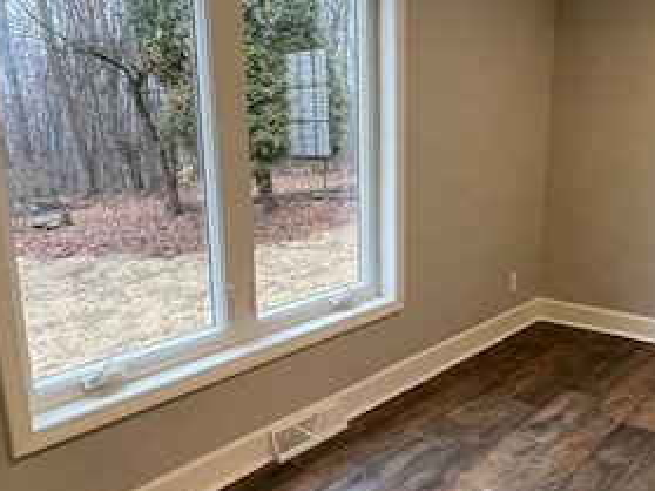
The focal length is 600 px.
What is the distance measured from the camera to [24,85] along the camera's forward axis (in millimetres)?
1701

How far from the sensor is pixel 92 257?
1913 millimetres

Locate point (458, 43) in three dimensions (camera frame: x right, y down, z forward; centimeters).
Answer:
(66, -100, 292)

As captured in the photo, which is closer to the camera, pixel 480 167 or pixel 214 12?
pixel 214 12

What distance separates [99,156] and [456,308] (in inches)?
81.3

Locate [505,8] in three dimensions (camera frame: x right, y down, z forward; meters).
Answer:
(0.96, -1.27, 3.16)

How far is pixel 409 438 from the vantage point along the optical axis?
2.50 metres

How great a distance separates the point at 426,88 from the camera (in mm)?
2790

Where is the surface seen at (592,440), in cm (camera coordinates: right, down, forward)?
(110, 81, 243)

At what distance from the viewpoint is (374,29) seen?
262cm

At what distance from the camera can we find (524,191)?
3.62 m

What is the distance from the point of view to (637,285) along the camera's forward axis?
3.50m

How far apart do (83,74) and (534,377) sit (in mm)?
2501

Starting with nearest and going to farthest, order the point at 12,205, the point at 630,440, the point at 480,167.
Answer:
1. the point at 12,205
2. the point at 630,440
3. the point at 480,167

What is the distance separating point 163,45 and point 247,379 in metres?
1.21

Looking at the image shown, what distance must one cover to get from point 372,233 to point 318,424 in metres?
0.89

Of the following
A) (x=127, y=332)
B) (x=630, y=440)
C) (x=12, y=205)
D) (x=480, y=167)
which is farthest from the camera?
(x=480, y=167)

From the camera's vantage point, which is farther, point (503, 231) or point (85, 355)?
point (503, 231)

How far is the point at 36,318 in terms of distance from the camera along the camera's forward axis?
1.82m

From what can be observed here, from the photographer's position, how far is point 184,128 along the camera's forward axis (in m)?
2.07

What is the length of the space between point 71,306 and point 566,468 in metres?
1.87

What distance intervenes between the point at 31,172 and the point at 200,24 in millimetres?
753
